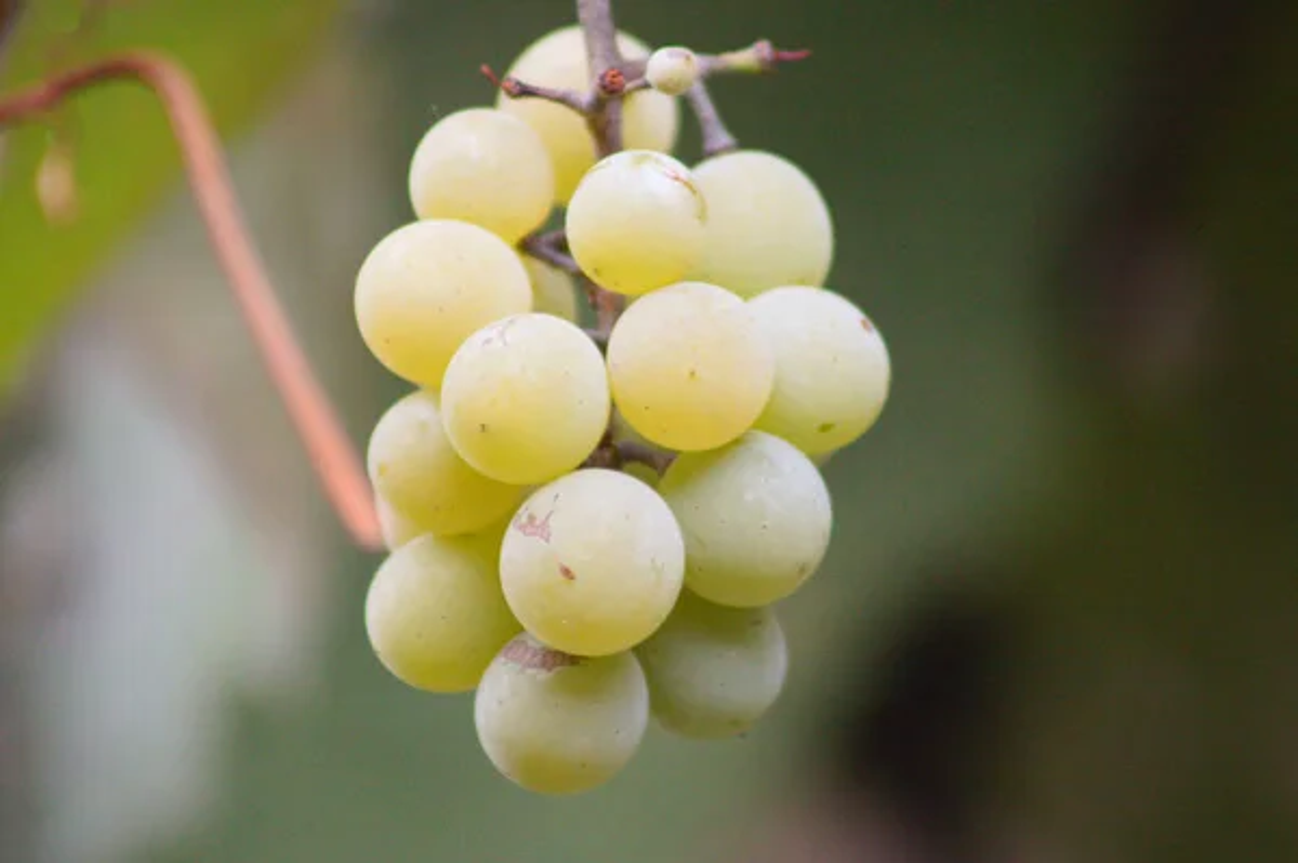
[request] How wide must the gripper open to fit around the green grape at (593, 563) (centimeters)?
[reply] 1.8 cm.
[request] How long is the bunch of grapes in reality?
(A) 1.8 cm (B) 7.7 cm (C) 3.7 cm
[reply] (B) 7.7 cm
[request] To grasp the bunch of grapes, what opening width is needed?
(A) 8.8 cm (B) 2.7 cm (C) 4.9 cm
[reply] (C) 4.9 cm
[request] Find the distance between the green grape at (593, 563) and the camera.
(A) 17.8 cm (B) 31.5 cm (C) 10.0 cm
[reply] (A) 17.8 cm
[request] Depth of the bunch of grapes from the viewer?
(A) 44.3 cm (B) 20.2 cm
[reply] (B) 20.2 cm
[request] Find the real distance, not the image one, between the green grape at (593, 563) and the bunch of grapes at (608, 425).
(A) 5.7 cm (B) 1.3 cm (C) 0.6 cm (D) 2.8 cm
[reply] (D) 2.8 cm
